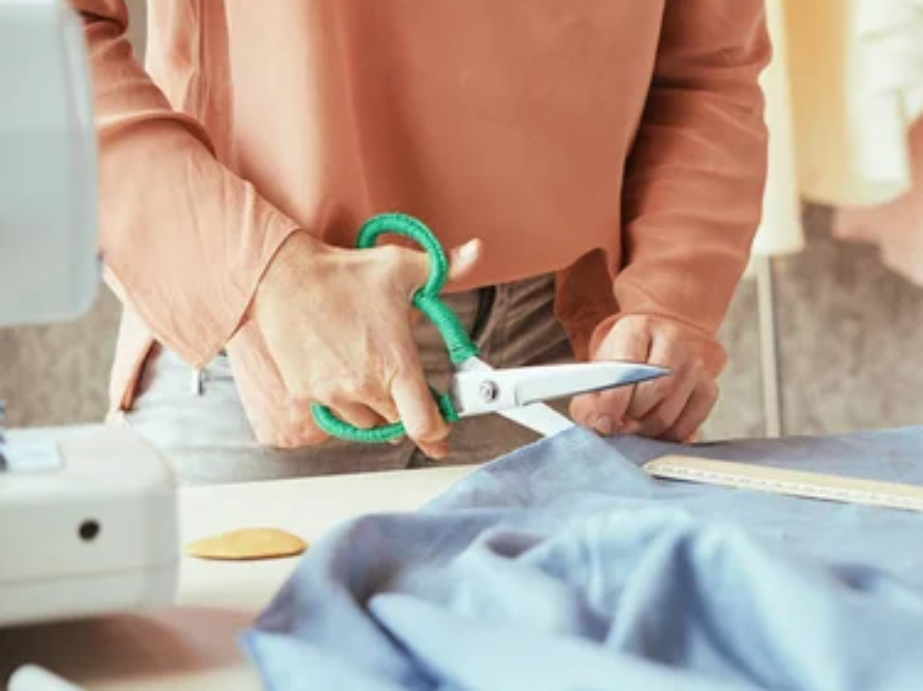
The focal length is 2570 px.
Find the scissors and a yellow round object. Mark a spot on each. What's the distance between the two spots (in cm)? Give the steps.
Scissors: at (471, 367), depth ≈ 166.7 cm
Yellow round object: at (247, 544), depth ≈ 148.9 cm
Difference across the image ≈ 15.1 cm
Depth difference = 166.7 - 148.9 = 17.8 cm
Distance = √(difference across the image² + depth difference²) = √(15.1² + 17.8²) = 23.3 cm
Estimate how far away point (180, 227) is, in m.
1.679
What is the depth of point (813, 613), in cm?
121.4
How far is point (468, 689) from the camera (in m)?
1.206
